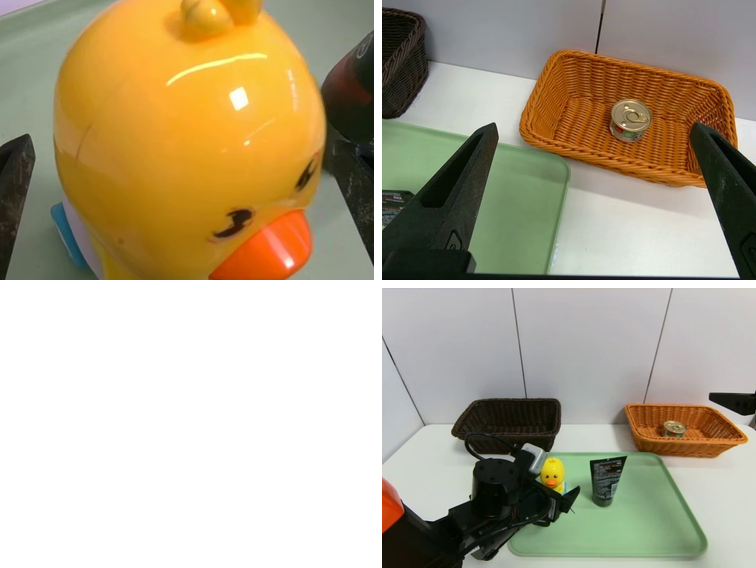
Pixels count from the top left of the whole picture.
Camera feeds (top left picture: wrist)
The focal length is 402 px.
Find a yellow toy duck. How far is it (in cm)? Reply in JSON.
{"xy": [188, 141], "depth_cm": 5.7}
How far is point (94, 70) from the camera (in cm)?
6.3
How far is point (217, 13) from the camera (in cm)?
5.5
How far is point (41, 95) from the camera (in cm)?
19.7
